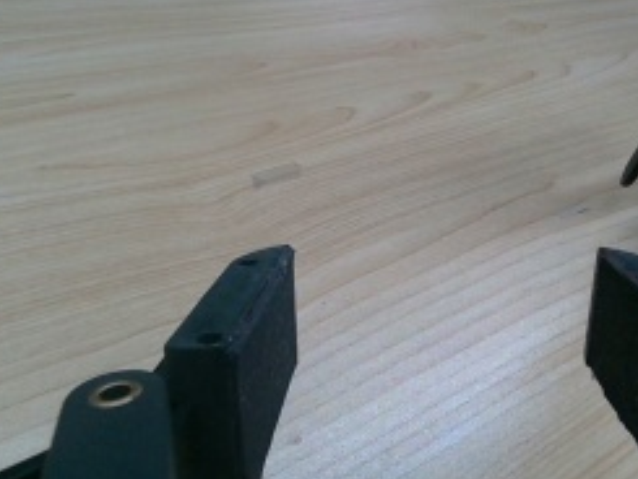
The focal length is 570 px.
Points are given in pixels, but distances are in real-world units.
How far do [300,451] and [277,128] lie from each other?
6.35 inches

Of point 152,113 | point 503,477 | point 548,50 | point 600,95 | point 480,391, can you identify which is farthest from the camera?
point 548,50

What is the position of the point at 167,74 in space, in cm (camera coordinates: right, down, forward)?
(-7.5, -8.4, 29.9)

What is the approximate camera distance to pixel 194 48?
32.5 cm

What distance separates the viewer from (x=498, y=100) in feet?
0.999

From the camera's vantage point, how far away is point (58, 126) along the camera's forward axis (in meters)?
0.253

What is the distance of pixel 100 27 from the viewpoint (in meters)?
0.337

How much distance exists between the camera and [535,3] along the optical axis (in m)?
0.449

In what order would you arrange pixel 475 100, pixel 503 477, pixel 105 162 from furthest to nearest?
pixel 475 100 → pixel 105 162 → pixel 503 477

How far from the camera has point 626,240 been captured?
0.216 metres

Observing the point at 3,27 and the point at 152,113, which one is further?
the point at 3,27

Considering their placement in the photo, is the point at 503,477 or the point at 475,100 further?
the point at 475,100

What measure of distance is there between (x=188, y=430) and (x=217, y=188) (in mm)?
161

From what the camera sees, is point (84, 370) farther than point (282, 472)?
Yes

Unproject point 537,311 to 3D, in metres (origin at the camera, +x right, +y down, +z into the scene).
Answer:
(0.074, 0.024, 0.183)

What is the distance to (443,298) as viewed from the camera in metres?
0.187

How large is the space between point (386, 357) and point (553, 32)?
337 millimetres

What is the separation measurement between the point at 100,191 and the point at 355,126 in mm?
116

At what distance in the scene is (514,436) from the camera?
146mm

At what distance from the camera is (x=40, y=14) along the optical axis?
34.4 centimetres

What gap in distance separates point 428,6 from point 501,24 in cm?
5.6

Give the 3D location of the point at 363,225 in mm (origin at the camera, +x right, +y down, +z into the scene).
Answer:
(17, -5, 213)

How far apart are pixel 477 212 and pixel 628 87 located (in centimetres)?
19.0
